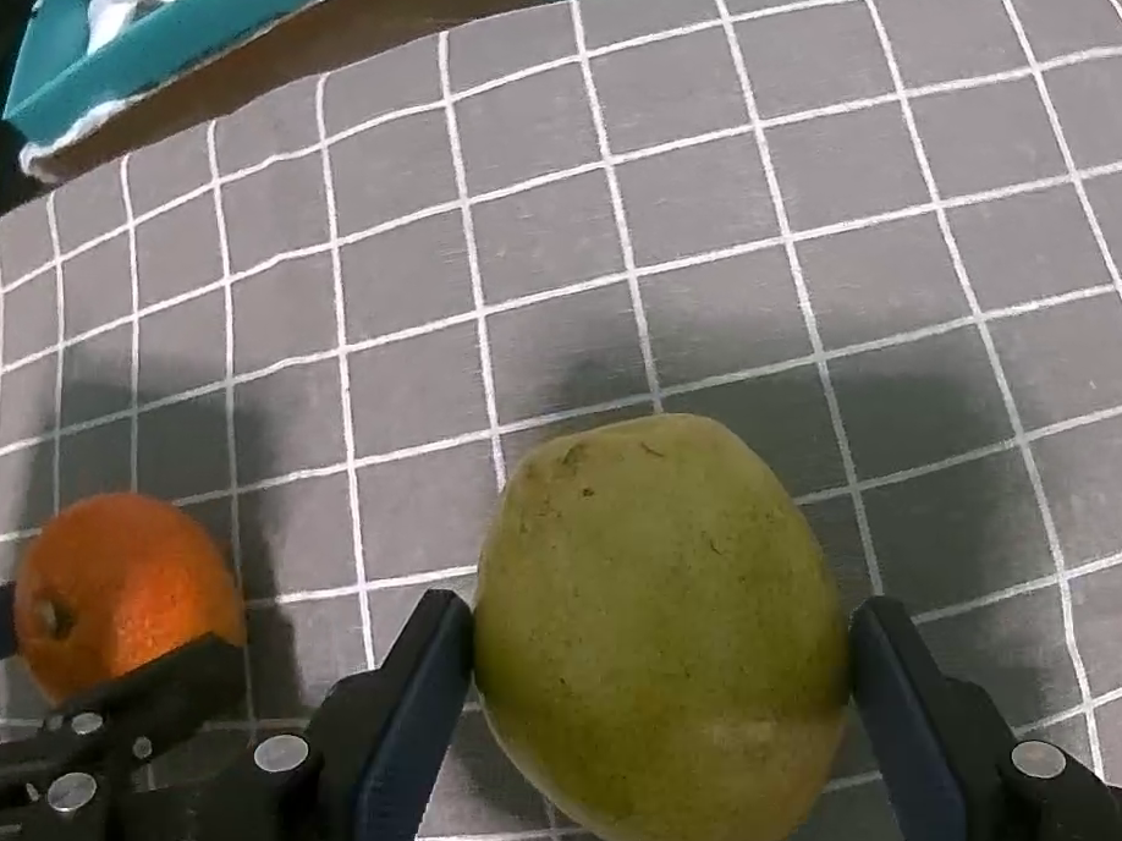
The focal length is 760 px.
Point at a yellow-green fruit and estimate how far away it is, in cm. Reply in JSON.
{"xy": [661, 631], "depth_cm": 9.6}
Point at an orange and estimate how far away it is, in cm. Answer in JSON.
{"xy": [125, 576], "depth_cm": 13.7}
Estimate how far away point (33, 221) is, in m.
0.204
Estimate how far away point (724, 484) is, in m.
0.106
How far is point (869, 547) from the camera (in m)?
0.162
